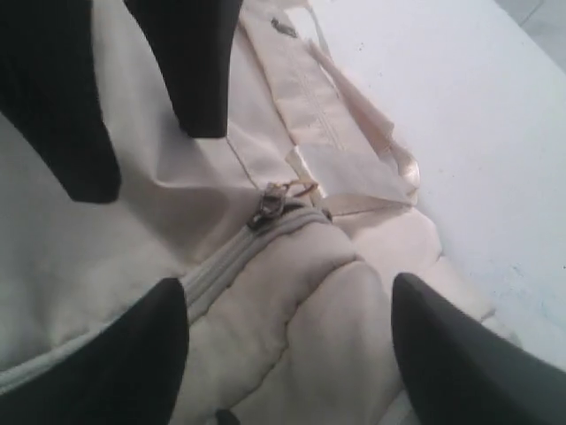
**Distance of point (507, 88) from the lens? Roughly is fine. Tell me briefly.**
In this image, the depth of point (507, 88) is roughly 21 inches.

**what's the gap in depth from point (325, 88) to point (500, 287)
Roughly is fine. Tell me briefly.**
From the viewpoint, point (500, 287) is farther than point (325, 88) by approximately 2 inches.

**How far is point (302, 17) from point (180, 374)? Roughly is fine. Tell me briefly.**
In the real scene, point (302, 17) and point (180, 374) are separated by 15 inches, point to point.

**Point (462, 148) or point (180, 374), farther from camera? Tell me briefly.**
Between point (462, 148) and point (180, 374), the object deeper in the scene is point (462, 148).

